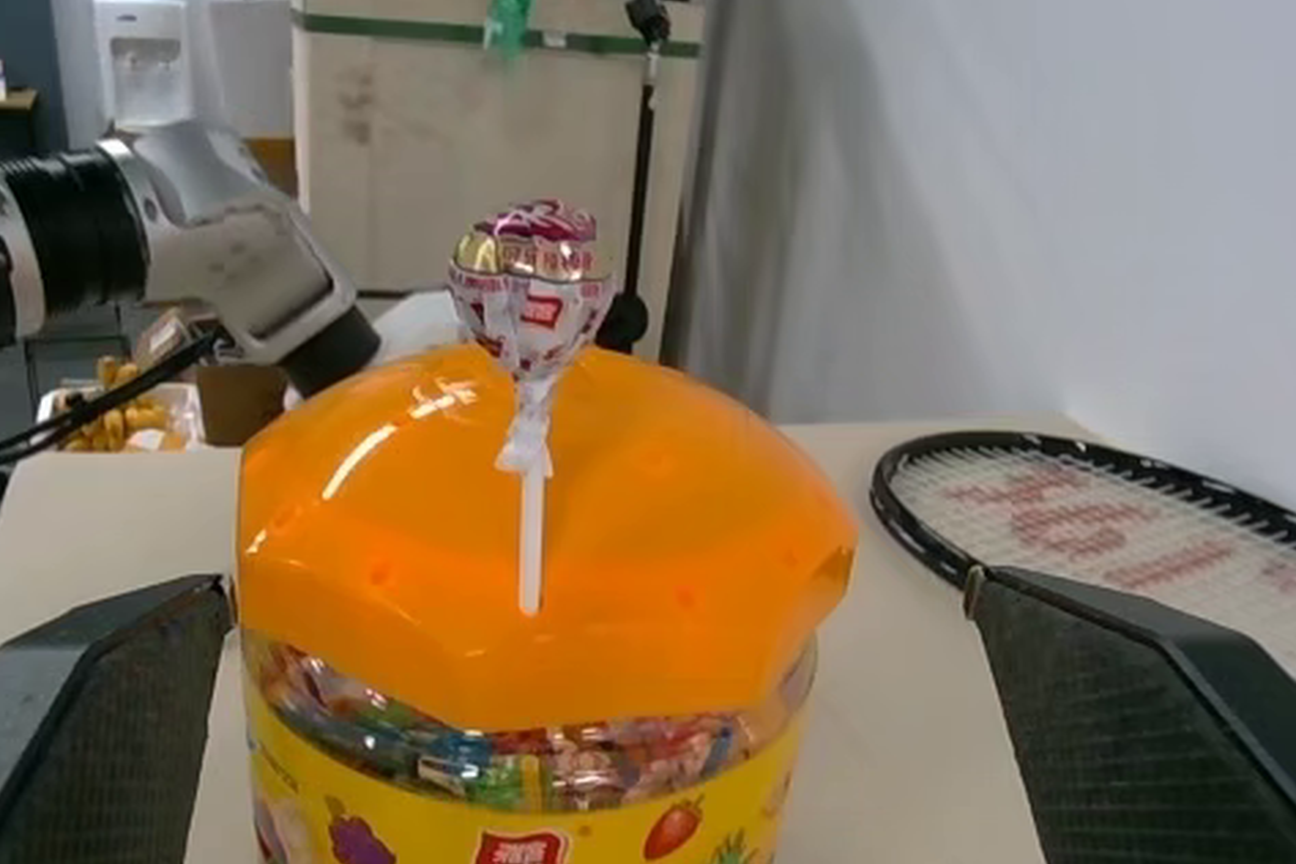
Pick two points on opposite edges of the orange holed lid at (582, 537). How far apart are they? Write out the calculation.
Real span ~ 13.8 cm
Endpoints: (239, 537), (854, 537)
Span in pixels = 854 - 239 = 615 px
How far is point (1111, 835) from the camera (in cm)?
7.9
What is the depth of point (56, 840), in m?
0.07
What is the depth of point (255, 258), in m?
0.43
